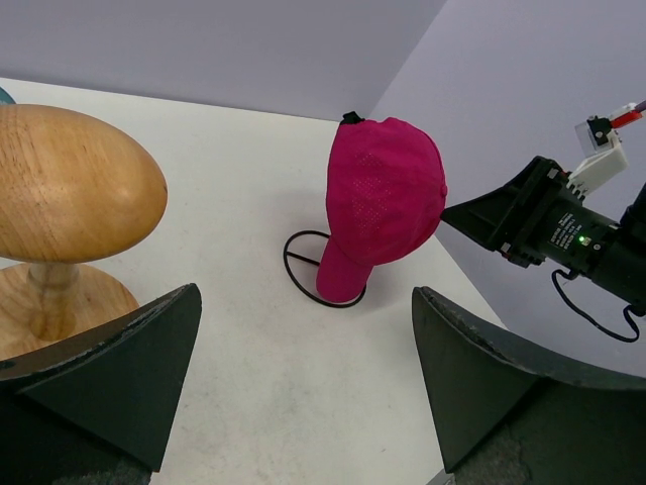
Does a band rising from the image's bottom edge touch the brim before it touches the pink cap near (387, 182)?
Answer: Yes
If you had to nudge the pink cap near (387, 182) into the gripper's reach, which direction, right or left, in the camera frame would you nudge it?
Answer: Left
